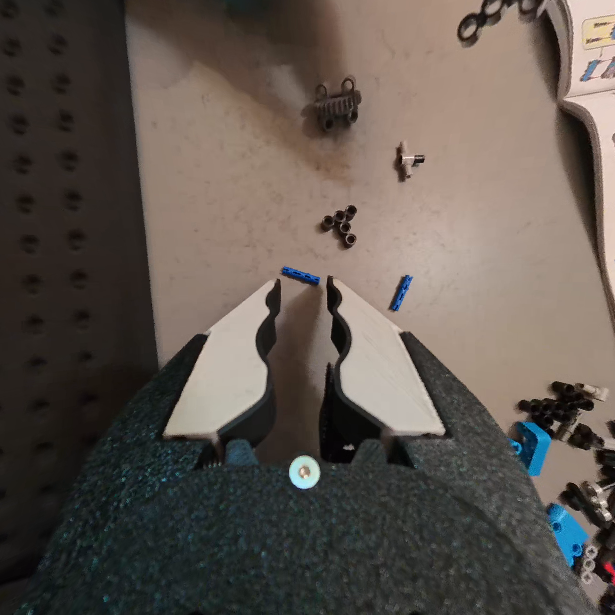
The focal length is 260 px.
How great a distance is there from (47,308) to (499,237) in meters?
0.272

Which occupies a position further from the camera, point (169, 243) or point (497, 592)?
point (169, 243)

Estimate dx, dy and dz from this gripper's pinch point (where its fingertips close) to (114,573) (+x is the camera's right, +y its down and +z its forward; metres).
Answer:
(-0.029, 0.056, -0.113)

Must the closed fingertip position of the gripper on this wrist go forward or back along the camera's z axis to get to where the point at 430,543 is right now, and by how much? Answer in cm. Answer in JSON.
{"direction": "back", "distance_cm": 11.0}

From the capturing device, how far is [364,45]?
0.172 meters

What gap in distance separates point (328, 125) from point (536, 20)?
169 mm

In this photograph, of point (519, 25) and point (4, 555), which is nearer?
point (4, 555)

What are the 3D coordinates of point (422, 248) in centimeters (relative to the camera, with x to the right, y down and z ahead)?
(7.6, -3.9, 17.0)

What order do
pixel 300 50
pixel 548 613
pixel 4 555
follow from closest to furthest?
pixel 548 613 < pixel 4 555 < pixel 300 50

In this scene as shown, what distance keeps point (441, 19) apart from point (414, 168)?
0.106 m

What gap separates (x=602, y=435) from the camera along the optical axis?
17.2cm

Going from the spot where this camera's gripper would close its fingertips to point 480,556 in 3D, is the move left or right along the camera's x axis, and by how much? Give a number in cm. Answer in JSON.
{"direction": "right", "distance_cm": 2.8}

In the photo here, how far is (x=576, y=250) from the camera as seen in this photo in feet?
0.577

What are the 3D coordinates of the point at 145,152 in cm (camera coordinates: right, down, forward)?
(-10.1, -9.7, 16.1)

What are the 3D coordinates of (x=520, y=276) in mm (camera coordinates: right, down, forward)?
(143, -21, 173)

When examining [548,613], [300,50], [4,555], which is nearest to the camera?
[548,613]

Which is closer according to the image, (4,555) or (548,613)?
(548,613)

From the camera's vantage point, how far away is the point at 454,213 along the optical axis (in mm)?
172

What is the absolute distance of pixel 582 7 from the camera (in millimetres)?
163

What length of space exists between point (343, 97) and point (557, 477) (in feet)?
0.903

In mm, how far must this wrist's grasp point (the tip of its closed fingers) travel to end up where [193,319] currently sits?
73

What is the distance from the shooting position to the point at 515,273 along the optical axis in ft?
0.568

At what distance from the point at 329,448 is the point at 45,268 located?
18.8 cm

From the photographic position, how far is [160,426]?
64 mm

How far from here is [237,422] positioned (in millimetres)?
65

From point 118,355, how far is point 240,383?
10.5 centimetres

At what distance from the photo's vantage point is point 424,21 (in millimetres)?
176
